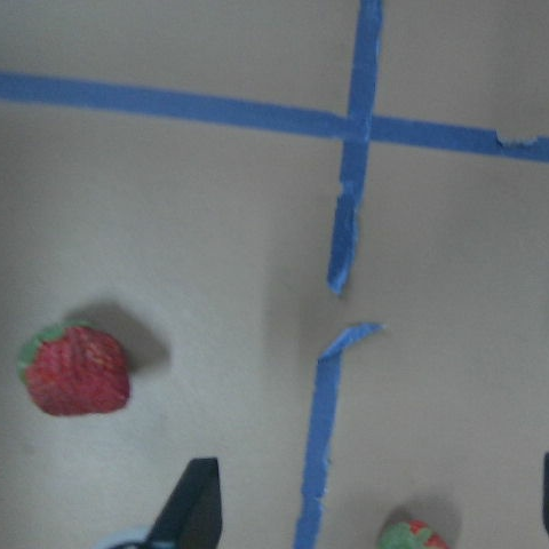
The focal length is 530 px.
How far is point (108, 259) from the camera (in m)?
0.193
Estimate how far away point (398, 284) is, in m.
0.206
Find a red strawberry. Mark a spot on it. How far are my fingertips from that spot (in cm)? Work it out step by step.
Where the fingertips would meet: pixel (378, 467), depth ≈ 16.0 cm
Red strawberry: pixel (73, 372), depth ≈ 17.0 cm
Forward = object depth - fingertip depth = 17.0 - 16.0 = 1.0 cm
Right of the fingertips ≈ -9.7 cm
Down from the fingertips ≈ -2.7 cm
Distance = √(forward² + right² + down²) = √(1.0² + (-9.7)² + (-2.7)²) = 10.1 cm
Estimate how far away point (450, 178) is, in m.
0.204
